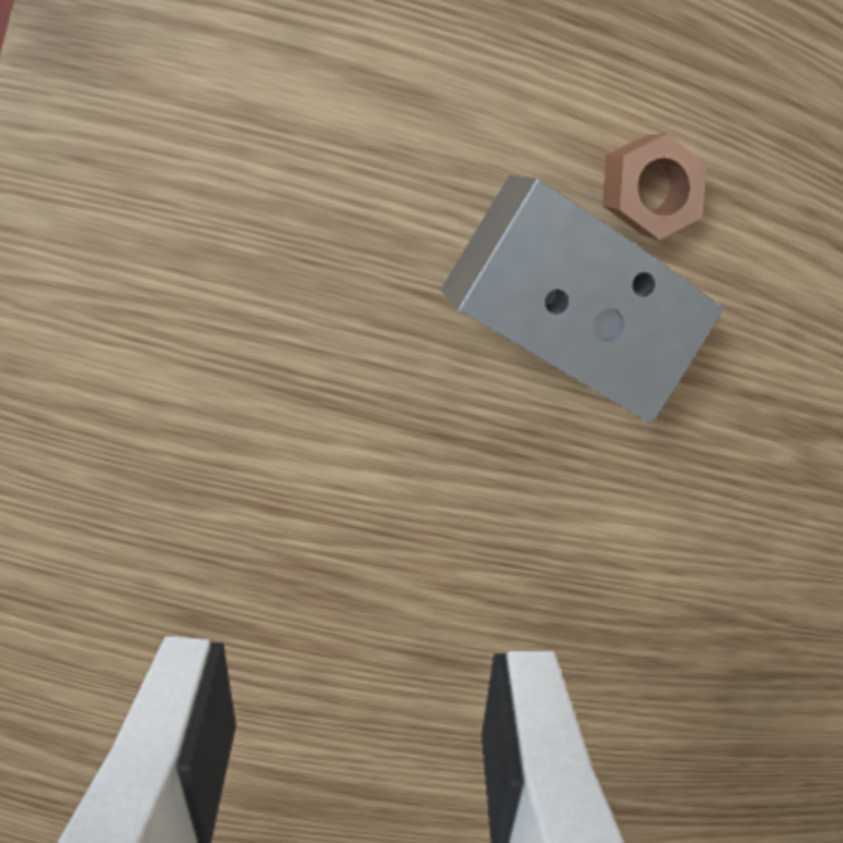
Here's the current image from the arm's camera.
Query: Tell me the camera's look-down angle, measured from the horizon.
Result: about 69 degrees
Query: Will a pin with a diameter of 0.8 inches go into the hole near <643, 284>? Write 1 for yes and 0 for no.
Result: 0
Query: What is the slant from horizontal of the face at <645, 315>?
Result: about 0 degrees
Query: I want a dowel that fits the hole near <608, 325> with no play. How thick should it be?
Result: about 0.5 inches
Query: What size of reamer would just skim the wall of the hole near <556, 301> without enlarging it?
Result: about 0.4 inches
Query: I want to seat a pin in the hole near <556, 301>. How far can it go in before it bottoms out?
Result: about 0.7 inches
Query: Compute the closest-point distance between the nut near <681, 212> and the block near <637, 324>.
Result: about 0.4 inches
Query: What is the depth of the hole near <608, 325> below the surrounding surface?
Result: about 0.2 inches
